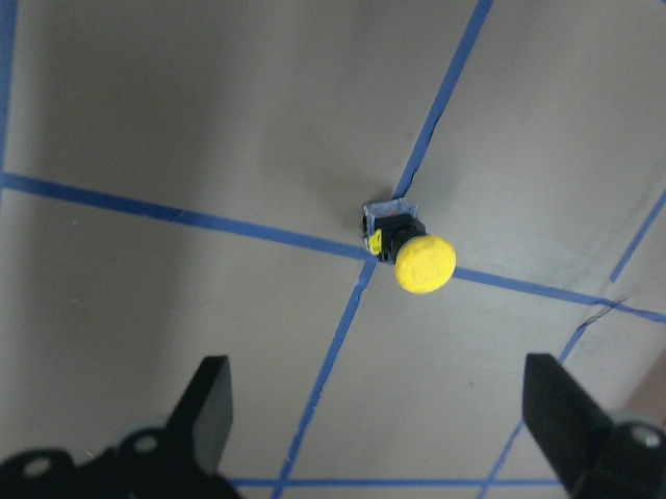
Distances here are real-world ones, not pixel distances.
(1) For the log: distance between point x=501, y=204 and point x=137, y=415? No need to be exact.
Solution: Just about 13 inches.
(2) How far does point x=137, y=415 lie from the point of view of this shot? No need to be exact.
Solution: It's roughly 15 inches from the lens.
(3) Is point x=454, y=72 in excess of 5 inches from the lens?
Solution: yes
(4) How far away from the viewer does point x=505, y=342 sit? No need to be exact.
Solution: Its depth is about 18 inches.
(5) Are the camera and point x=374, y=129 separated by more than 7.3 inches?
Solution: yes
